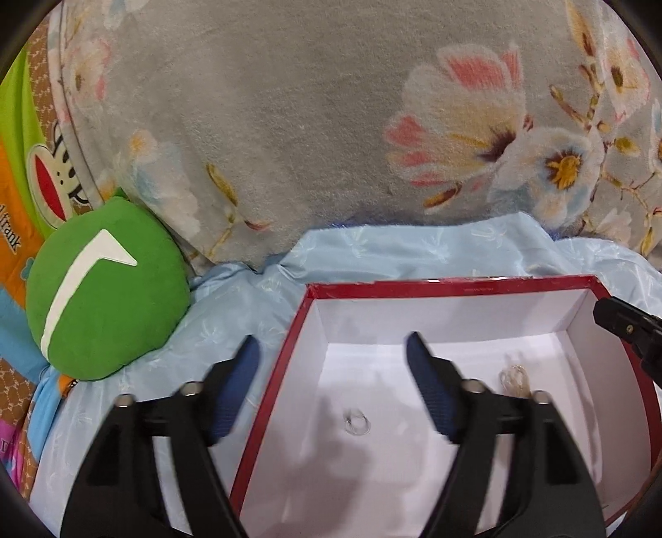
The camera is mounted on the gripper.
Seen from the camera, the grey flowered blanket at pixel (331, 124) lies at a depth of 25cm.
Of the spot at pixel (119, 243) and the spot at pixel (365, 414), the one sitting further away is the spot at pixel (119, 243).
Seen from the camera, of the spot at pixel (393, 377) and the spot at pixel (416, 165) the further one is the spot at pixel (416, 165).
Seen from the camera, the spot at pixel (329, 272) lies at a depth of 33cm.
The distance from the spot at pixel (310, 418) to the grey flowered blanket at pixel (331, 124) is 30cm.
